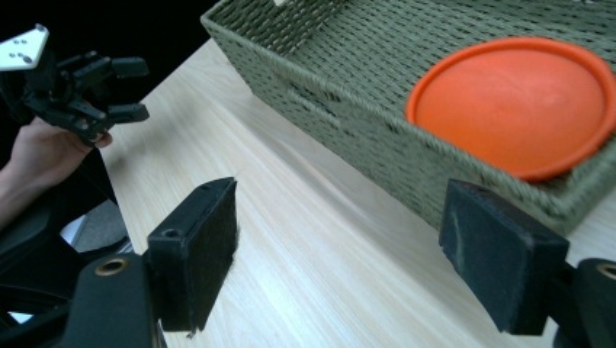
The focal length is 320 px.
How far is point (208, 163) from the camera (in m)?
0.414
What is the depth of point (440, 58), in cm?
33.5
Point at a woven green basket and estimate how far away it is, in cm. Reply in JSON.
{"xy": [330, 57], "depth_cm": 41.3}
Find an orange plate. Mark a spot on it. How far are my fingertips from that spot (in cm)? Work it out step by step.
Where the fingertips would meet: pixel (332, 192), depth ≈ 11.2 cm
Orange plate: pixel (515, 99), depth ≈ 26.1 cm
Ahead = object depth − fingertip depth = 26.1 − 11.2 = 14.9 cm
Right of the fingertips ≈ 16.4 cm
Down from the fingertips ≈ -6.9 cm
Total distance = √(ahead² + right² + down²) = √(14.9² + 16.4² + (-6.9)²) = 23.2 cm
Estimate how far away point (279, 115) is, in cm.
40.2
